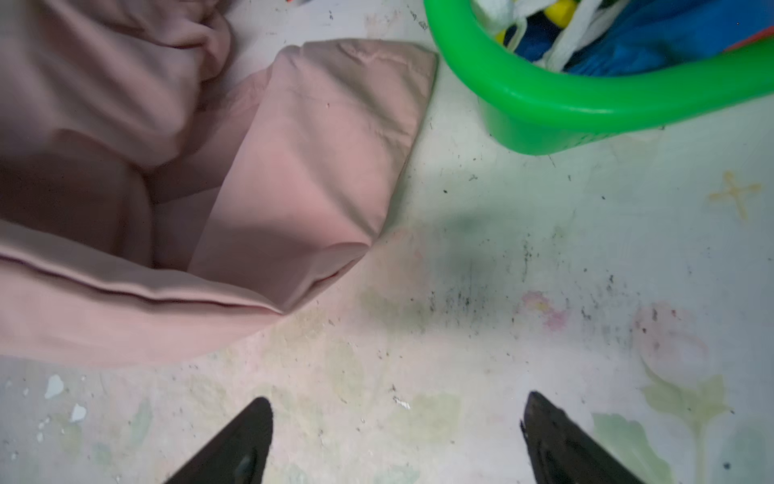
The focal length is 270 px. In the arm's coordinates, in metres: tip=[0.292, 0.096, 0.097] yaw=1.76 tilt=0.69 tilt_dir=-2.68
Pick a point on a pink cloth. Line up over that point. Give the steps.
Pink cloth: at (167, 209)
Where the gripper would land: (418, 358)
Error right in the image ~ -0.202 m
Error up in the image ~ 0.107 m
Image right, in the arm's axes = (cos(yaw), sin(yaw)) = (cos(1.76), sin(1.76)) = (-0.188, 0.982)
Image up, in the arm's axes = (-sin(yaw), cos(yaw)) = (-0.982, -0.188)
Move = error right * image right + error up * image up = -0.202 * (-0.188, 0.982) + 0.107 * (-0.982, -0.188) = (-0.067, -0.218) m
Goal = tip + move = (0.292, 0.096) + (-0.067, -0.218) = (0.225, -0.122) m
Distance to move = sqrt((-0.067)**2 + (-0.218)**2) = 0.228 m
Lined up before moving (within 0.02 m)? 0.228 >= 0.02, so no
